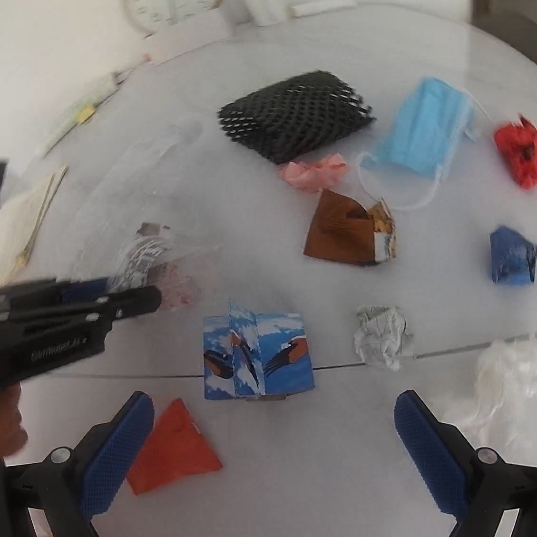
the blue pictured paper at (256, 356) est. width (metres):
0.06
